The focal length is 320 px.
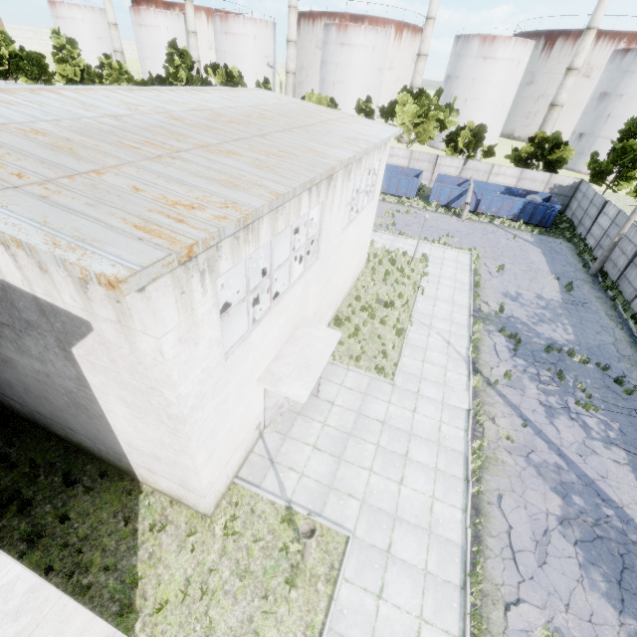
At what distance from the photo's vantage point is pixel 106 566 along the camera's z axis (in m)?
7.84

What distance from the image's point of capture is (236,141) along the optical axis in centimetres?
847

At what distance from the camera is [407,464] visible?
35.0ft

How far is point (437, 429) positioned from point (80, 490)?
1161 cm

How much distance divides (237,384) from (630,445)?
584 inches

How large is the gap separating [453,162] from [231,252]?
3928 centimetres

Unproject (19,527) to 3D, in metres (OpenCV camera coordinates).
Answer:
(-7.80, 5.44, 8.30)

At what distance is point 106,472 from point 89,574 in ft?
8.02

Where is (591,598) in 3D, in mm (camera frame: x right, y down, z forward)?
(7070, 7251, 8242)

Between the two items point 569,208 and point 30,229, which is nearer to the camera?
point 30,229

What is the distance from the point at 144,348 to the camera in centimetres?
509

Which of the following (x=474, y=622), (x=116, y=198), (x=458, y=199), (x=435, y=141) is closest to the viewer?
(x=116, y=198)

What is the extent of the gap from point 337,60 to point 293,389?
2850 inches

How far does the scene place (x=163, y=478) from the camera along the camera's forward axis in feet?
27.5

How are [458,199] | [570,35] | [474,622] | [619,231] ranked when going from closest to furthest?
[474,622]
[619,231]
[458,199]
[570,35]

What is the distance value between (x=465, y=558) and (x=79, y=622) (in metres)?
8.77

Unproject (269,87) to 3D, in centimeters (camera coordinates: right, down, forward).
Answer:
(-729, -3424, 4712)

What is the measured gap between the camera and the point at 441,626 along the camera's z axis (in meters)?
7.55

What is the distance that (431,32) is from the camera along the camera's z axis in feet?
180

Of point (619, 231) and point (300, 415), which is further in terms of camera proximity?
point (619, 231)

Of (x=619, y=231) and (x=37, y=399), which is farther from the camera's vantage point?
(x=619, y=231)

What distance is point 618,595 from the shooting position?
834cm

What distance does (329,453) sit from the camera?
1072 cm
